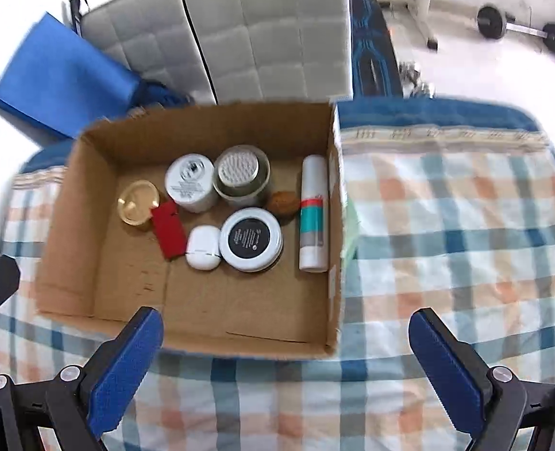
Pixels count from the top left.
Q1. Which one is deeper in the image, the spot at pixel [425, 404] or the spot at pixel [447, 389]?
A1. spot at pixel [425, 404]

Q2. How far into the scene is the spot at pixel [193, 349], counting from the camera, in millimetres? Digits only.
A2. 228

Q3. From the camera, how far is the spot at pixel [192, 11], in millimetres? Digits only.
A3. 558

